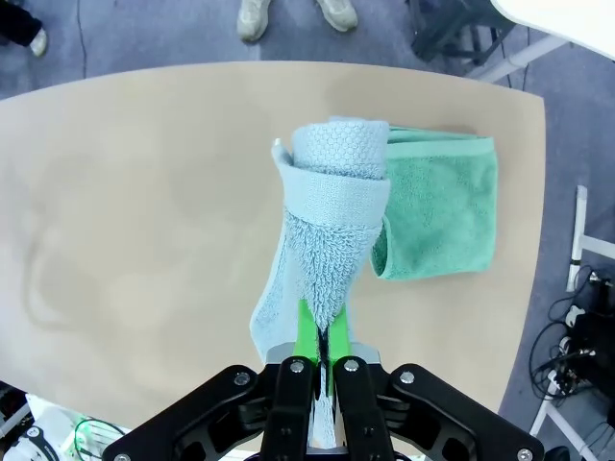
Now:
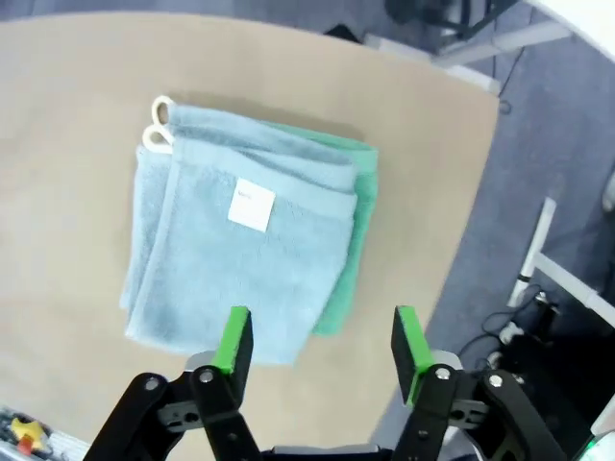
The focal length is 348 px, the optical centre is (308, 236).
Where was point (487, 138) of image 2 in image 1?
[542, 122]
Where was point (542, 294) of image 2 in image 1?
[594, 274]
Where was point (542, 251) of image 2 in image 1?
[585, 233]
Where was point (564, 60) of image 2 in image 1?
[564, 60]
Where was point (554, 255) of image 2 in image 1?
[596, 235]
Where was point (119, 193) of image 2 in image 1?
hidden
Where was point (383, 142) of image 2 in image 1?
[488, 134]
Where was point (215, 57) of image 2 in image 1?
[381, 91]
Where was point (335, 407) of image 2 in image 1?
[486, 337]
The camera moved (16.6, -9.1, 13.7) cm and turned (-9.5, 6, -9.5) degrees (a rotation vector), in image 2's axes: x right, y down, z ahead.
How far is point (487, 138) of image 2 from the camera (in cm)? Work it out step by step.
Same point in image 1: (542, 122)
Lens distortion: too large to triangulate
Estimated depth: about 28.5 cm
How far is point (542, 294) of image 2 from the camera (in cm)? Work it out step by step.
Same point in image 1: (594, 274)
Lens distortion: too large to triangulate
Estimated depth: about 137.9 cm
